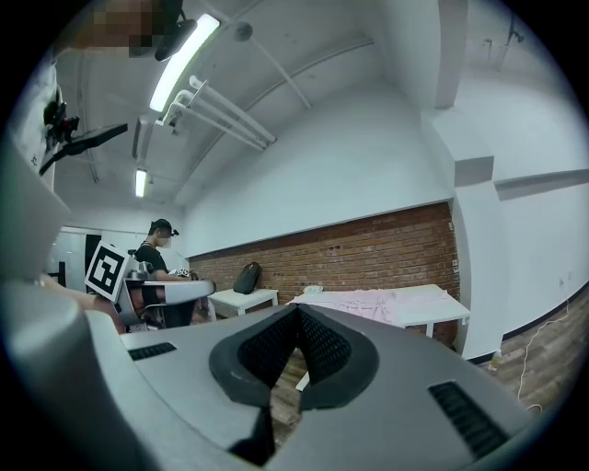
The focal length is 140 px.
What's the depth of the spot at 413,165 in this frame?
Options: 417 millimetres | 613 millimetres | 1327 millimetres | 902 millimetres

902 millimetres

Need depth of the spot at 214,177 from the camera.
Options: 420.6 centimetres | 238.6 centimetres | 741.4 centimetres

238.6 centimetres

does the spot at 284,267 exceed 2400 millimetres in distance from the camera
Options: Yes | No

No

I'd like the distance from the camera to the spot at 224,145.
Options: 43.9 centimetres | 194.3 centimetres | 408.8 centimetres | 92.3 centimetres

194.3 centimetres

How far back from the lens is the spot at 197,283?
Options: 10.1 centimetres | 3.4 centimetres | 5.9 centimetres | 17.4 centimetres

17.4 centimetres

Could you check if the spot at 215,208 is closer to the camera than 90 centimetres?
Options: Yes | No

No

